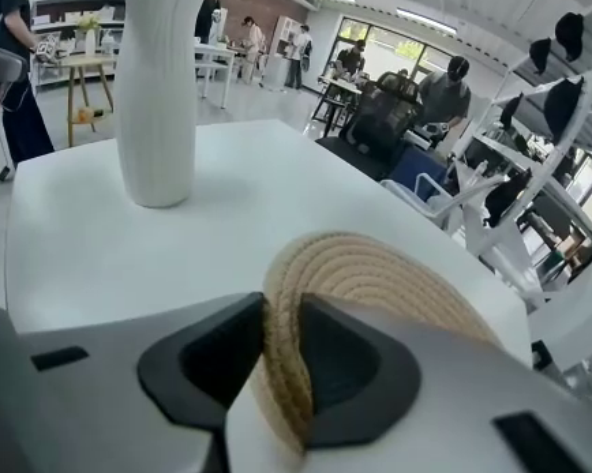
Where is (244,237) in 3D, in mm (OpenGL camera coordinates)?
(-59, -3, -237)

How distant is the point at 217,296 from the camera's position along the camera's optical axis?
0.608ft

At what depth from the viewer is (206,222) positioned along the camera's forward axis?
9.08 inches

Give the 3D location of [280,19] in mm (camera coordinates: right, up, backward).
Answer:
(-329, 5534, -3508)

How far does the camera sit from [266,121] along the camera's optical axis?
498 millimetres

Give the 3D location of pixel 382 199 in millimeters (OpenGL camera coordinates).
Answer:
(184, 73, -416)

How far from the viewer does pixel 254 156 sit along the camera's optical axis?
1.181 ft

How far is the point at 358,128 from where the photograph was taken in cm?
150.6

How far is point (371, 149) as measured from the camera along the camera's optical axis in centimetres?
155.9

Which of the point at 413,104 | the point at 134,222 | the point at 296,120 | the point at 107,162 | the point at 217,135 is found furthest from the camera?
the point at 296,120

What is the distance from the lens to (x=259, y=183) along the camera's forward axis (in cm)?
31.2

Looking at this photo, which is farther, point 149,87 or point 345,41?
point 345,41

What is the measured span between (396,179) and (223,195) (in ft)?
4.604

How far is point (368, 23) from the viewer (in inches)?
126.97

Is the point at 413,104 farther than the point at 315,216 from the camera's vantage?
Yes

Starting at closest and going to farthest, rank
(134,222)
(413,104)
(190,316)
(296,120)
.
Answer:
(190,316), (134,222), (413,104), (296,120)

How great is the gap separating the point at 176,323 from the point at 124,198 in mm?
229

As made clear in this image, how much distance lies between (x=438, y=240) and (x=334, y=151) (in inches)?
45.35

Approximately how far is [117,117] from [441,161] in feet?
6.130

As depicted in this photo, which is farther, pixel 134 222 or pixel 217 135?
pixel 217 135

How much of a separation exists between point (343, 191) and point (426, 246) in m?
0.189

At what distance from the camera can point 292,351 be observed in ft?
0.357

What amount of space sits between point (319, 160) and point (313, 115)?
376.8 cm
